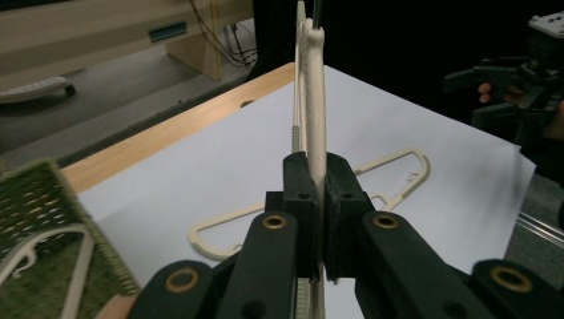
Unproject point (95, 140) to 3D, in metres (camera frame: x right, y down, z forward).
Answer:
(-0.910, -0.094, 1.393)

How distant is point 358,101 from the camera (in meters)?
0.639

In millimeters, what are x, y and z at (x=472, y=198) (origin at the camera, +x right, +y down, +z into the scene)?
(299, 61, 449)

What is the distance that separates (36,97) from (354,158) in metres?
1.771

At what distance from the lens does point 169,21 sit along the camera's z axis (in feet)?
4.744

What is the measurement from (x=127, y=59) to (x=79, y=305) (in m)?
2.089

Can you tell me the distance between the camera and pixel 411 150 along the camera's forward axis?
0.524 m

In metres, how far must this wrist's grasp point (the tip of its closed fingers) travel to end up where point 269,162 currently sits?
0.374

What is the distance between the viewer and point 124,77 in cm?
182.0

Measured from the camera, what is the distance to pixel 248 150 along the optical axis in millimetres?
505

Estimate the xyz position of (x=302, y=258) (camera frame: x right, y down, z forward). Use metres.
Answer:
(0.006, 0.028, 0.081)

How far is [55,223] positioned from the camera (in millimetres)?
341

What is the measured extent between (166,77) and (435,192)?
1.799 meters

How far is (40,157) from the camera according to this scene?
1292mm

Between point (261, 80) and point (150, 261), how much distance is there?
0.502m

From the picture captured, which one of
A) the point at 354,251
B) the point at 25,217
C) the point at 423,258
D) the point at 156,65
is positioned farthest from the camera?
the point at 156,65

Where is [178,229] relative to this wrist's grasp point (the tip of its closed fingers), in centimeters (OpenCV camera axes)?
(-14.8, 8.6, 27.3)

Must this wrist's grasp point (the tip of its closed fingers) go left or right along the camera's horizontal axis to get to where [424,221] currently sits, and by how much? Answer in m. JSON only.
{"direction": "right", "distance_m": 0.197}

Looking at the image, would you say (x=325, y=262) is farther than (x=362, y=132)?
No

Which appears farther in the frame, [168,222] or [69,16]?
[69,16]

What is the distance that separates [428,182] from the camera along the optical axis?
1.545 ft

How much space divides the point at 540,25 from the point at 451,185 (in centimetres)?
24.1

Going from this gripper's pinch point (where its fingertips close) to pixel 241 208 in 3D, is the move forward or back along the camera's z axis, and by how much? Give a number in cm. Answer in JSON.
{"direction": "forward", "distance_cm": 30.4}

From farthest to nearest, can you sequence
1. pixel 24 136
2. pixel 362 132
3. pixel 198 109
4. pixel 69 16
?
1. pixel 24 136
2. pixel 69 16
3. pixel 198 109
4. pixel 362 132

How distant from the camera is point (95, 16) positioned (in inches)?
47.38

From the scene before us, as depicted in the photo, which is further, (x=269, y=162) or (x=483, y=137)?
(x=483, y=137)

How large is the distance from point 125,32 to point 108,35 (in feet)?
0.253
